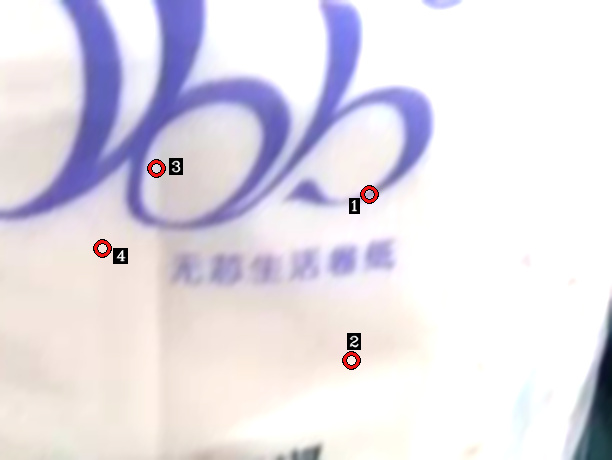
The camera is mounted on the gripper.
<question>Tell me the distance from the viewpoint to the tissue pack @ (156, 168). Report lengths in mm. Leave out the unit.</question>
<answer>60</answer>
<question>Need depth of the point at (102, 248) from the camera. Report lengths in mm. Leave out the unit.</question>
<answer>61</answer>
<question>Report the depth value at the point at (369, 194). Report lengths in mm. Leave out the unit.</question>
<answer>65</answer>
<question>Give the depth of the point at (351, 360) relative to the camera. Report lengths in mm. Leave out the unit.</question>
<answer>70</answer>
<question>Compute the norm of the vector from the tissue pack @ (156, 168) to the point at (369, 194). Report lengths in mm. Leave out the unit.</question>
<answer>14</answer>
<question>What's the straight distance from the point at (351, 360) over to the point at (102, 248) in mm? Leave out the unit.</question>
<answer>20</answer>
